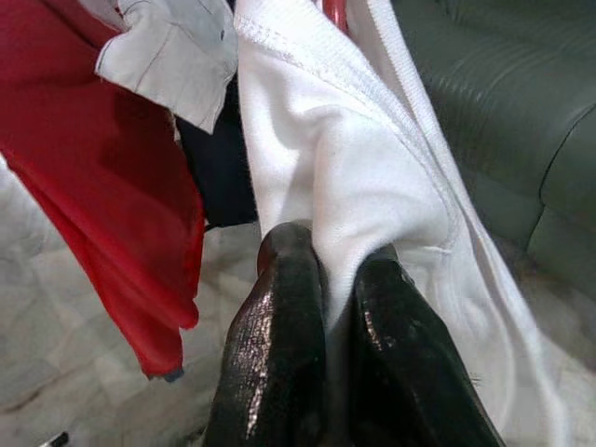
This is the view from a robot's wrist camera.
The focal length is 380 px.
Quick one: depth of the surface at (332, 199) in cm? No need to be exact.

around 8 centimeters

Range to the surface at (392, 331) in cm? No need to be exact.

around 6 centimeters

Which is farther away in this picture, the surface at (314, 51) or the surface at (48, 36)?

the surface at (48, 36)

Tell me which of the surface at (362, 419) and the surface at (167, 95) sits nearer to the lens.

the surface at (362, 419)

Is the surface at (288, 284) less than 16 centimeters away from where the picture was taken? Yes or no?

yes

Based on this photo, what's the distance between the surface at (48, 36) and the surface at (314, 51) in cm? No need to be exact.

around 39 centimeters

